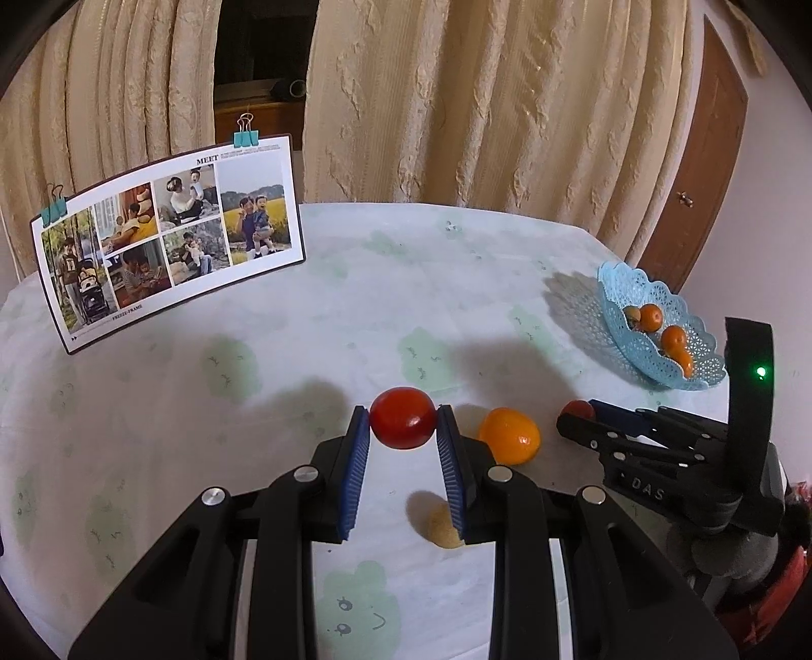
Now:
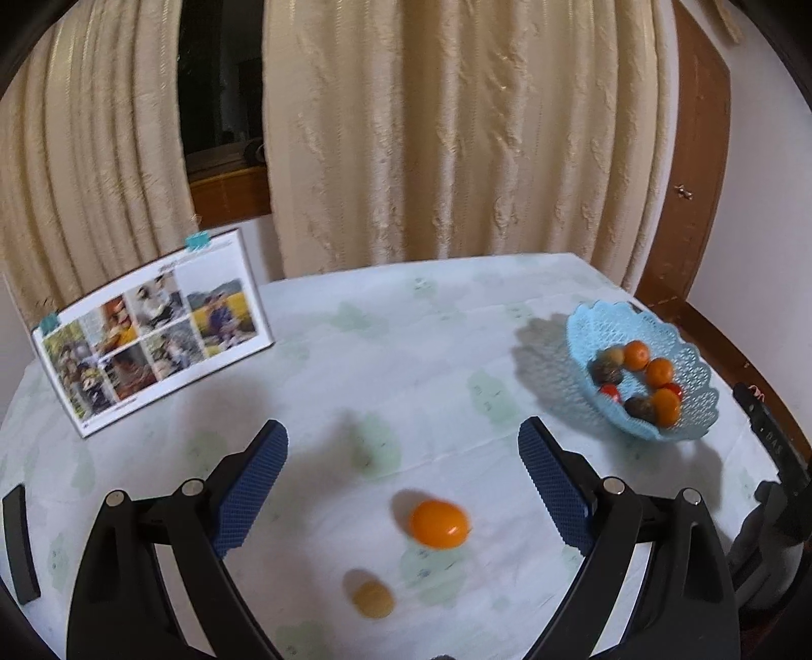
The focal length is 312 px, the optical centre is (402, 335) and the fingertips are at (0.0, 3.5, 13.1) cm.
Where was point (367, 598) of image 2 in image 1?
[436, 527]
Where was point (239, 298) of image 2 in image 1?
[278, 205]
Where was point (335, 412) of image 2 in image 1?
[380, 326]
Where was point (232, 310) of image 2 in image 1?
[268, 216]
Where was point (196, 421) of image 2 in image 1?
[213, 331]
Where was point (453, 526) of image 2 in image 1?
[525, 437]
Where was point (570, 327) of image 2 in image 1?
[597, 281]
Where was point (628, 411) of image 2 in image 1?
[661, 356]
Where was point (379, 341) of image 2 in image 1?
[418, 269]
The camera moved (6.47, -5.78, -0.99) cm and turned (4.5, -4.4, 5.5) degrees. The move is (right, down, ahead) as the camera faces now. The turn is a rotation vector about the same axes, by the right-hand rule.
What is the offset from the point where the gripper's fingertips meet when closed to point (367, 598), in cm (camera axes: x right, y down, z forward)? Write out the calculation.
Match in image 1: (436, 527)
Lens distortion: too large to triangulate
Estimated depth ≈ 13.9 cm
Right of the camera ≈ -2.1 cm
Down from the camera ≈ 16.0 cm
Offset = (right, down, depth) − fingertips = (-2.1, 16.0, 13.9) − (0.0, 3.5, 13.1) = (-2.1, 12.5, 0.8) cm
If I closed now, would that point be between the fingertips? no
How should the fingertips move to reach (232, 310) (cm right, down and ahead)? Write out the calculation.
Match in image 1: (268, 216)
Lens distortion: too large to triangulate
Estimated depth ≈ 30.9 cm
Right of the camera ≈ -18.9 cm
Down from the camera ≈ -2.8 cm
Offset = (right, down, depth) − fingertips = (-18.9, -2.8, 30.9) − (0.0, 3.5, 13.1) = (-18.9, -6.3, 17.8) cm
If I closed now, would that point be between the fingertips? no
